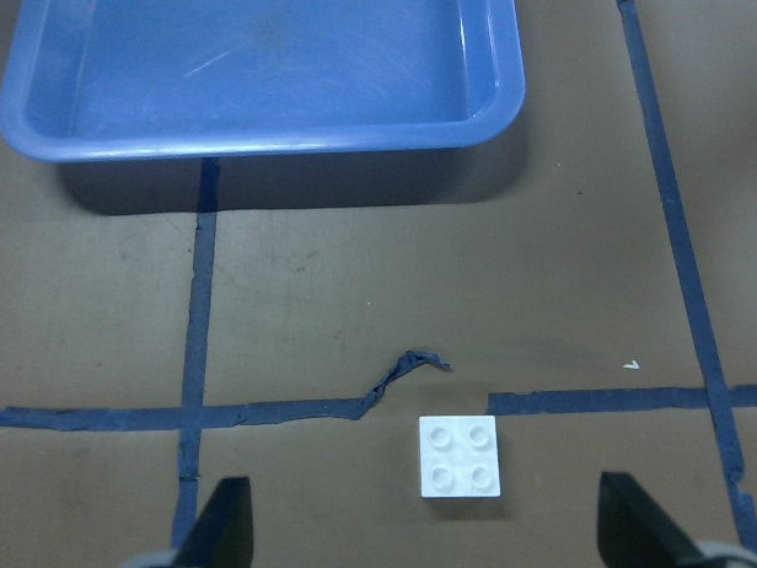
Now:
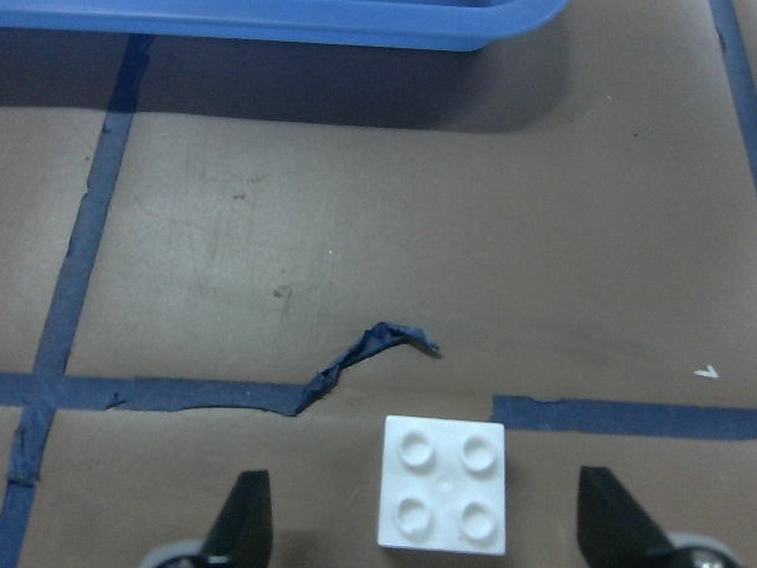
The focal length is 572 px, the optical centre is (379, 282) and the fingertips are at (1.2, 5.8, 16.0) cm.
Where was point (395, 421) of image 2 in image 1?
[425, 419]
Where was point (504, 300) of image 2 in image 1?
[491, 327]
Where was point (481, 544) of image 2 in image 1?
[485, 490]
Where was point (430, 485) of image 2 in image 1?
[451, 458]
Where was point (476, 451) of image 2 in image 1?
[478, 435]
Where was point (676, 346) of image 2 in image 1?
[610, 348]
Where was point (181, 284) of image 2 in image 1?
[270, 336]
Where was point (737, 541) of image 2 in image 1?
[657, 478]
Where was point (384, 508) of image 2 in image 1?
[423, 474]
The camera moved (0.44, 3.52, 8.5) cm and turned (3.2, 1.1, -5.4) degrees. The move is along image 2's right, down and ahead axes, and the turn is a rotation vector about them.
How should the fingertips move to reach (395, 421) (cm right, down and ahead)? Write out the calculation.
In image 1: (425, 419)
Lens distortion: small
With the camera's turn undone = (425, 419) rotated by (-3.2, -1.1, 5.4) degrees = (400, 456)
Shift in y = 456 − 421 = 35 px
Pixels from centre = 456 − 282 = 174 px
Depth = (focal length × move down − pixels from centre × move ahead) / shift = (572 × 3.52 − 174 × 8.5) / 35 = (2013.44 − 1479) / 35 = 534.44 / 35 = 15.3 cm
Right of the camera = (x − centre x) × depth / focal length = (395 − 379) × 15.3 / 572 = 0.4 cm
Down from the camera = (y − centre y) × depth / focal length = (421 − 282) × 15.3 / 572 = 3.7 cm
Offset = (right, down, depth) − fingertips = (0.4, 3.7, 15.3) − (1.2, 5.8, 16.0) = (-0.8, -2.1, -0.7) cm
Is that point where the fingertips would close? no
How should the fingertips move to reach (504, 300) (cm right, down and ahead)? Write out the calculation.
In image 1: (491, 327)
Lens distortion: small
With the camera's turn undone = (491, 327) rotated by (-3.2, -1.1, 5.4) degrees = (474, 369)
Shift in y = 369 − 300 = 69 px
Pixels from centre = 369 − 282 = 87 px
Depth = (focal length × move down − pixels from centre × move ahead) / shift = (572 × 3.52 − 87 × 8.5) / 69 = (2013.44 − 739.5) / 69 = 1273.94 / 69 = 18.5 cm
Right of the camera = (x − centre x) × depth / focal length = (504 − 379) × 18.5 / 572 = 4.0 cm
Down from the camera = (y − centre y) × depth / focal length = (300 − 282) × 18.5 / 572 = 0.6 cm
Offset = (right, down, depth) − fingertips = (4.0, 0.6, 18.5) − (1.2, 5.8, 16.0) = (2.8, -5.2, 2.5) cm
Is that point where the fingertips would close? no
